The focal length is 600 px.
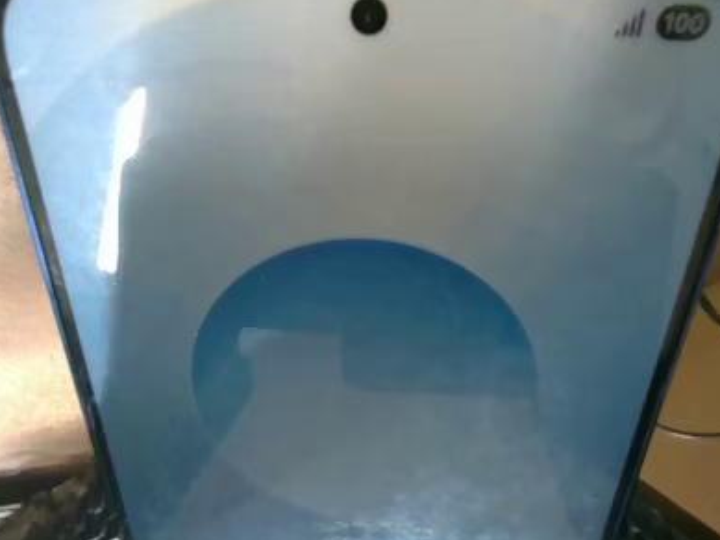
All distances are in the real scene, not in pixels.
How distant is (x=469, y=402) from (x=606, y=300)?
0.022 m

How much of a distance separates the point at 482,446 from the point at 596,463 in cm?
1.6

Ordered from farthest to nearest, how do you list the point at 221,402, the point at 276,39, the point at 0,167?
the point at 0,167
the point at 221,402
the point at 276,39

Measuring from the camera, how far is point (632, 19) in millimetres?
58

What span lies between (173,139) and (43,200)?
0.018m

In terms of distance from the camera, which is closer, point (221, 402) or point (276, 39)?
point (276, 39)

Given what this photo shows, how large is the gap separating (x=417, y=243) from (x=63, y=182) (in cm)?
4.1

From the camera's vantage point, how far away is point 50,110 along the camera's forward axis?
6.6 cm

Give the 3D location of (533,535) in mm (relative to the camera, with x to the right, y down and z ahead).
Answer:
(26, 40, 88)

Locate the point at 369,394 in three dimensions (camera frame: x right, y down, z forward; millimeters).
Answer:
(1, 17, 80)

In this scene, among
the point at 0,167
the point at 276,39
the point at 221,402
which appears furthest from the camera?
the point at 0,167

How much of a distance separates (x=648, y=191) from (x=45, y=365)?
0.335 metres

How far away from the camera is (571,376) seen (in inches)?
3.00

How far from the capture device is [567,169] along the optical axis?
65 millimetres

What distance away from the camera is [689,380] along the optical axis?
784mm

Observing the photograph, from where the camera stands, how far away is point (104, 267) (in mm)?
74

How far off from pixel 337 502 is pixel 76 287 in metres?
0.047

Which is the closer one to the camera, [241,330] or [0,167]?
[241,330]

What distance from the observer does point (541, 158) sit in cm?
6.5

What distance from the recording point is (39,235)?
0.239ft

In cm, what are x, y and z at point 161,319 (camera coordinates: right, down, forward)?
(-2.5, 0.6, 7.7)

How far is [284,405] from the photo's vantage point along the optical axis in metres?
0.082
